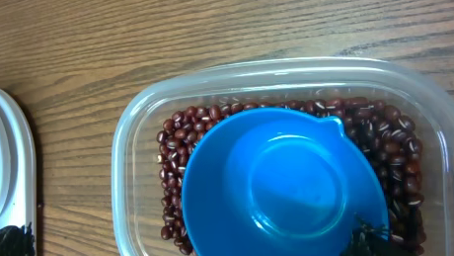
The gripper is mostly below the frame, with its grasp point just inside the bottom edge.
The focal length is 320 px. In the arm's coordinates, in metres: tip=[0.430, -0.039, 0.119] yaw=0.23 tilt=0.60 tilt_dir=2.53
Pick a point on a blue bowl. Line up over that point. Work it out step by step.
Blue bowl: at (280, 182)
Spot straight below the gripper: (260, 191)
Offset right in the picture ≈ 0.010 m
Offset up in the picture ≈ 0.005 m
Picture right, in the arm's axes = (cos(yaw), sin(yaw)) = (cos(0.23), sin(0.23)) = (0.974, 0.228)
Picture up, in the arm's axes = (-sin(yaw), cos(yaw)) = (-0.228, 0.974)
Move = offset right * picture right + offset up * picture up = 0.010 * (0.974, 0.228) + 0.005 * (-0.228, 0.974) = (0.009, 0.007) m
New position = tip + move = (0.430, -0.039) + (0.009, 0.007) = (0.439, -0.032) m
Length of the move = sqrt(0.009^2 + 0.007^2) = 0.011 m
Lined up before the move (within 0.02 m)? 0.011 < 0.02, so yes
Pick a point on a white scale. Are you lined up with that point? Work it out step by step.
White scale: at (9, 208)
Spot straight below the gripper: (260, 191)
Offset right in the picture ≈ -0.234 m
Offset up in the picture ≈ -0.040 m
Picture right, in the arm's axes = (cos(yaw), sin(yaw)) = (cos(0.23), sin(0.23)) = (0.974, 0.228)
Picture up, in the arm's axes = (-sin(yaw), cos(yaw)) = (-0.228, 0.974)
Move = offset right * picture right + offset up * picture up = -0.234 * (0.974, 0.228) + (-0.040) * (-0.228, 0.974) = (-0.219, -0.092) m
New position = tip + move = (0.430, -0.039) + (-0.219, -0.092) = (0.211, -0.131) m
Length of the move = sqrt((-0.219)^2 + (-0.092)^2) = 0.238 m
Lined up (within 0.02 m)? 0.238 >= 0.02, so no
